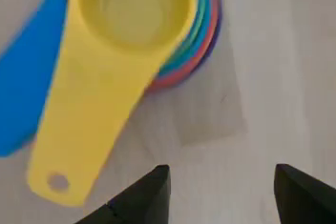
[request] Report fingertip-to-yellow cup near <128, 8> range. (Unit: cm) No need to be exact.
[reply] 8
